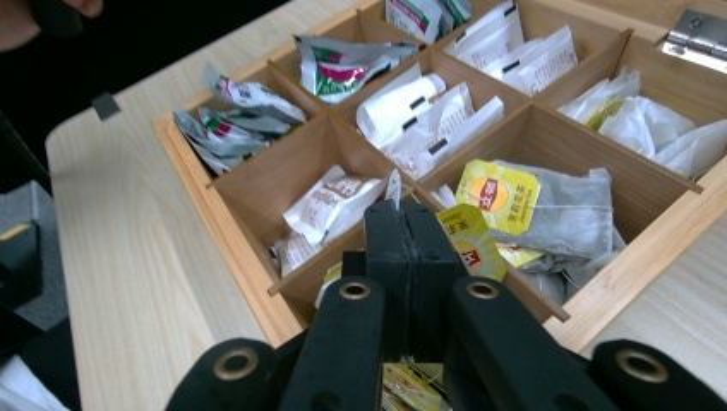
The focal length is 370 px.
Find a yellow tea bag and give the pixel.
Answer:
(467,245)

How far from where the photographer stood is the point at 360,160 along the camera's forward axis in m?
0.187

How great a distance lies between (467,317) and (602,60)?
17.8 cm

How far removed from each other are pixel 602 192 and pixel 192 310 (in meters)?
0.225

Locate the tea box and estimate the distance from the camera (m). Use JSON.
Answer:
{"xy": [259, 297], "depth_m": 0.139}

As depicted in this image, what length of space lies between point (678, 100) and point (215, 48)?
0.406 m

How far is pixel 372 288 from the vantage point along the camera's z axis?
7.3cm

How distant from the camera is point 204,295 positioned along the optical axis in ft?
0.756

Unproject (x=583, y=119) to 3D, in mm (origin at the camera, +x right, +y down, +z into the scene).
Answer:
(103, -40, 172)

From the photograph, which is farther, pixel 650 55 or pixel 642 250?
pixel 650 55

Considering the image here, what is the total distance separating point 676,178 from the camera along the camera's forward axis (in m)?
0.133

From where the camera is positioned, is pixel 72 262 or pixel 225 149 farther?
pixel 72 262

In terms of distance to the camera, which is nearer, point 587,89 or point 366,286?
point 366,286

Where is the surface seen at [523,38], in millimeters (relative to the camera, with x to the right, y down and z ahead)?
(99, -103, 228)

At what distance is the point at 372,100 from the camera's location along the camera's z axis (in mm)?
200

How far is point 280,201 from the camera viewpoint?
8.23 inches

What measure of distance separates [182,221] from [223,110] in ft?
0.311

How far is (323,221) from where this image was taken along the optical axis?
17.4 cm

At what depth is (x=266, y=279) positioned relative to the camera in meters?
0.142
